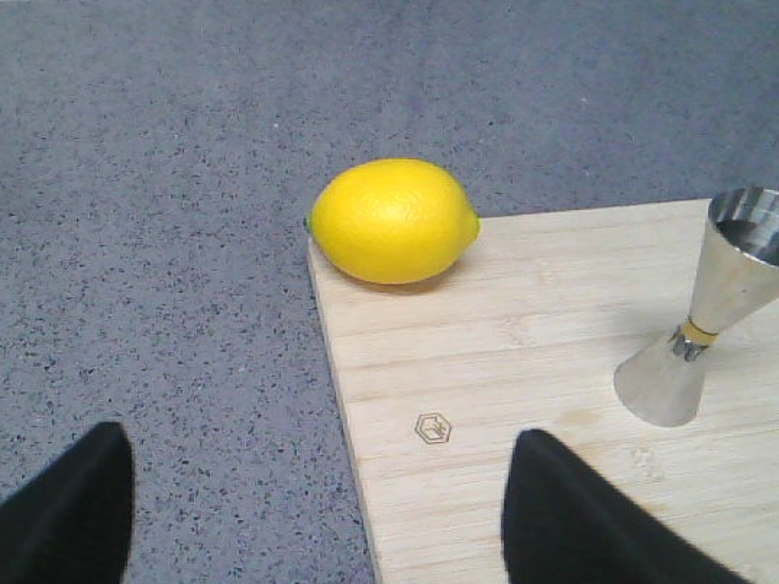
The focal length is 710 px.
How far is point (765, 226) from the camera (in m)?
0.297
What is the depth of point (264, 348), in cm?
39.2
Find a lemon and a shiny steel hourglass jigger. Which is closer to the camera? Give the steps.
Lemon: at (393, 219), depth ~ 35.7 cm
Shiny steel hourglass jigger: at (740, 277), depth ~ 27.7 cm
Compare the depths: 27.7 < 35.7
Closer to the camera: shiny steel hourglass jigger
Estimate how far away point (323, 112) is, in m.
0.542
